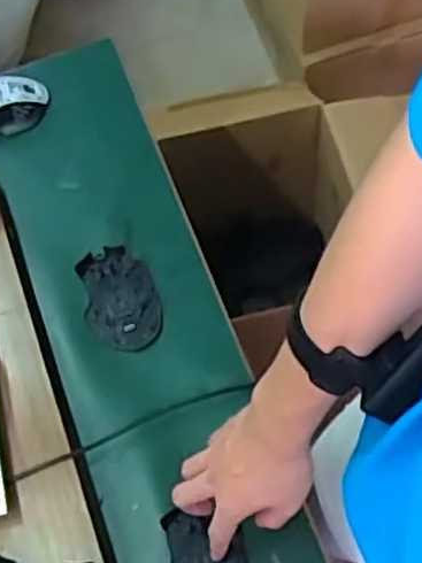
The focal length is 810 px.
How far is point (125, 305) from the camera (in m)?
0.809
